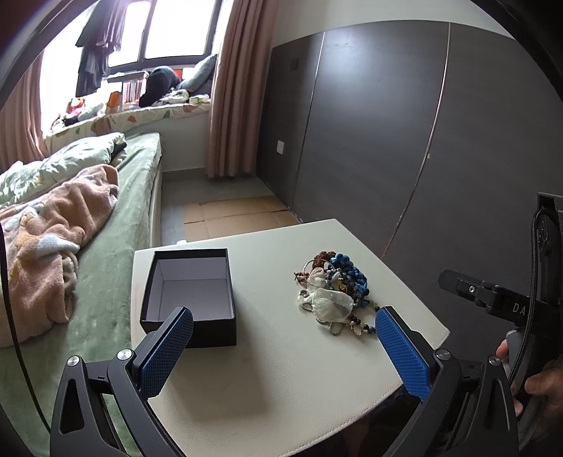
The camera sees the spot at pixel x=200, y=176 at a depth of 169.8 cm.
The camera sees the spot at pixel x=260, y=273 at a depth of 34.1 cm.
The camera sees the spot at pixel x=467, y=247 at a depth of 47.5 cm.
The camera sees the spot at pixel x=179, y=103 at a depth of 131.9 cm.
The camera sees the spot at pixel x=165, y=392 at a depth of 16.6 cm.
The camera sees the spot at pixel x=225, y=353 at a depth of 22.5 cm.
